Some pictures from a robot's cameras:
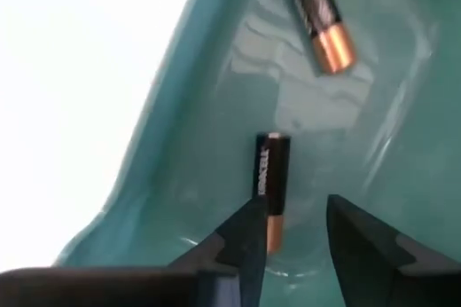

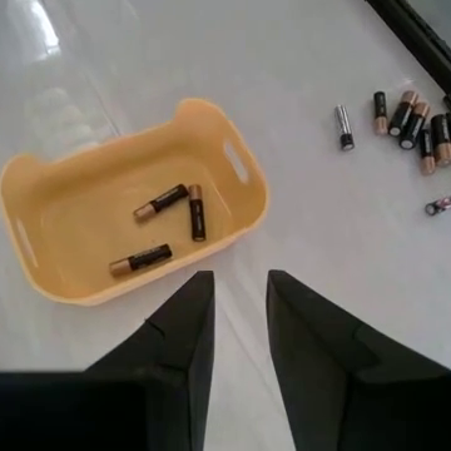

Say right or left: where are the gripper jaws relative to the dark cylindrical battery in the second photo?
Left.
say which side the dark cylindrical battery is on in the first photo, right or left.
Right.
